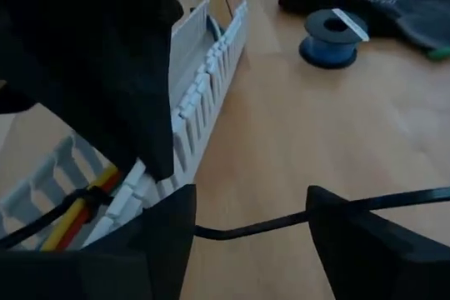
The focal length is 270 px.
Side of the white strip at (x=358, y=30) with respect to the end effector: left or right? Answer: right
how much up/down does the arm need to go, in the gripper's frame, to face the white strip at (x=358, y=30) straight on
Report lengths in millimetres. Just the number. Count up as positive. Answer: +78
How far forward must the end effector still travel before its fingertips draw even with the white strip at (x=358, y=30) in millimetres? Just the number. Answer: 252
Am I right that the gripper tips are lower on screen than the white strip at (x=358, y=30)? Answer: yes
